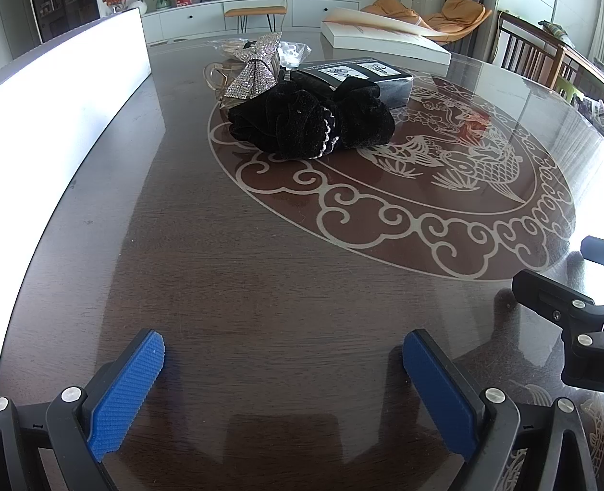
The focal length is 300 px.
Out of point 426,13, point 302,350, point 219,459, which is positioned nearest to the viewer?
point 219,459

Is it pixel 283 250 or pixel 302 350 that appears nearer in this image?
pixel 302 350

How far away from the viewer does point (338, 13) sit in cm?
38.1

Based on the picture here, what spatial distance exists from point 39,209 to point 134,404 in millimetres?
155

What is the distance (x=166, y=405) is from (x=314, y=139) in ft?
0.52

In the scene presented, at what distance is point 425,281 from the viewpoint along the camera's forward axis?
139 millimetres

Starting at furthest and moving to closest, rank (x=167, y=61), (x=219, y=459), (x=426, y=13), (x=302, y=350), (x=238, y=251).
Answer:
(x=426, y=13), (x=167, y=61), (x=238, y=251), (x=302, y=350), (x=219, y=459)

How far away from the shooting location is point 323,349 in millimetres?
117

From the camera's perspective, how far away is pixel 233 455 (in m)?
0.09

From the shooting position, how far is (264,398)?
0.337ft

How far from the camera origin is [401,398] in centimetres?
10.4

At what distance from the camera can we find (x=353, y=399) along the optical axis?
10.4 centimetres

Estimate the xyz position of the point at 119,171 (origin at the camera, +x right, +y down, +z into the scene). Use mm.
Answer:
(-132, -55, 182)

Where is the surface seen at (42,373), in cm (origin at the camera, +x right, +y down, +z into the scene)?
(-12.6, 6.4, 9.3)

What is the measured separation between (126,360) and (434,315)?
0.425 feet

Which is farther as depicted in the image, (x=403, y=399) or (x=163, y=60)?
(x=163, y=60)

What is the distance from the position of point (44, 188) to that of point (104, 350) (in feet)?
0.42

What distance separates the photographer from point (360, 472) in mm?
86

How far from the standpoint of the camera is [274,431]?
3.75 inches

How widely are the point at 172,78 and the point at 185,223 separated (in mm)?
252

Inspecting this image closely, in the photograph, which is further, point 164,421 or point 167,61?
point 167,61

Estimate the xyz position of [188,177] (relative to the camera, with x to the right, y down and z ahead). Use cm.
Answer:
(-7.3, -4.4, 17.7)

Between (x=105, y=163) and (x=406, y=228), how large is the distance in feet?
0.72
